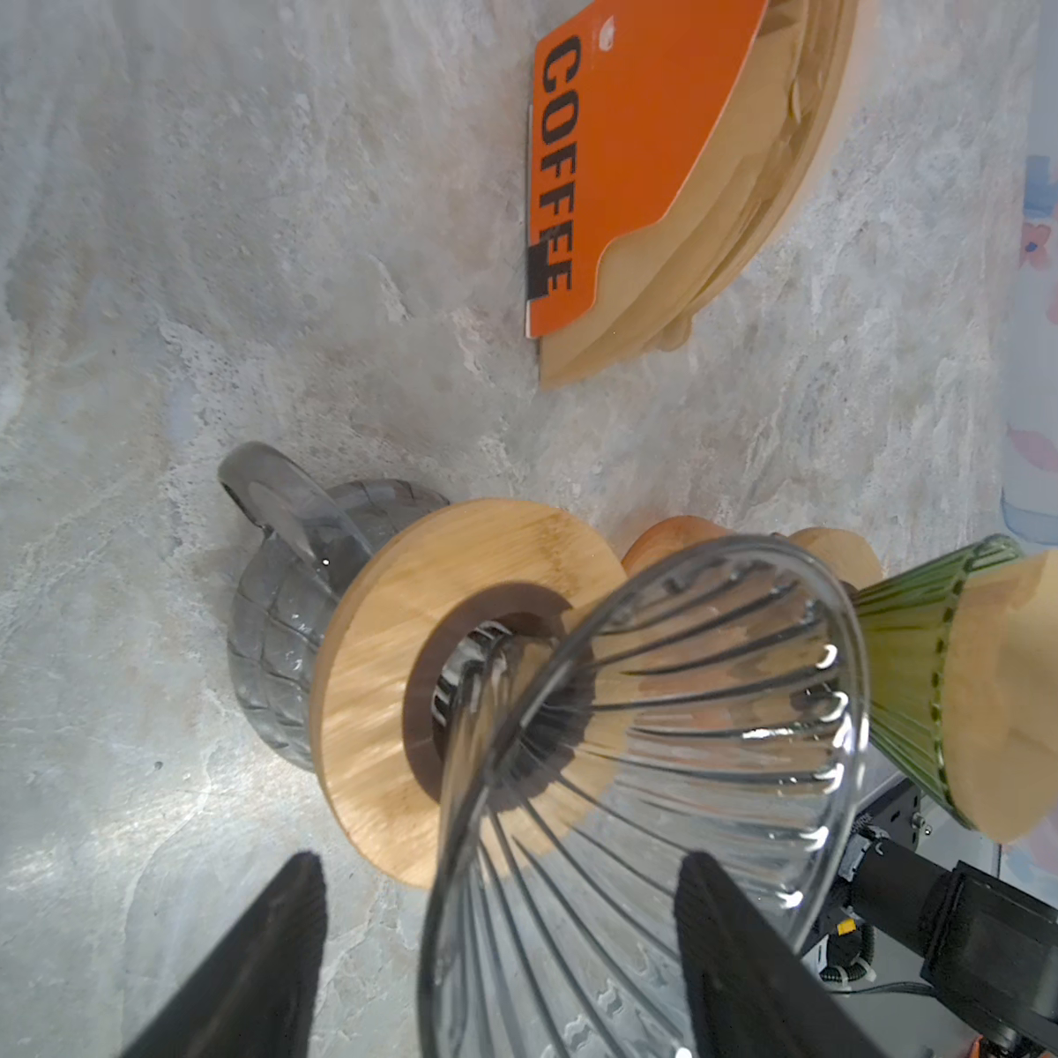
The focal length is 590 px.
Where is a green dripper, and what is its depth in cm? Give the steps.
Position in the image: (911, 687)
Edges: (959, 549), (996, 841)
Size in pixels = √((996 − 959)² + (841 − 549)²) = 294 px
Actual size ≈ 9.1 cm
Distance from the camera = focal length × actual size ÷ size in pixels = 590 × 9.1 ÷ 294 = 18.3 cm
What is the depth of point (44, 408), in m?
0.19
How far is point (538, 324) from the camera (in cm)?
26.8
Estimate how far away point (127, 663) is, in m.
0.21
